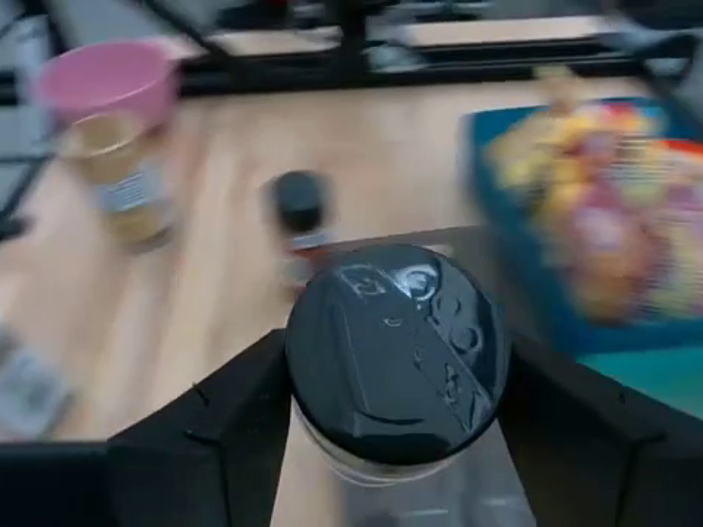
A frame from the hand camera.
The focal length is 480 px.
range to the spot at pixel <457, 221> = 0.448 metres
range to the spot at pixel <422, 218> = 0.452 metres
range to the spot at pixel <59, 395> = 0.320 metres
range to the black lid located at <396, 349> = 0.083 metres
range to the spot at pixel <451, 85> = 0.608 metres
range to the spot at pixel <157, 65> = 0.545 metres
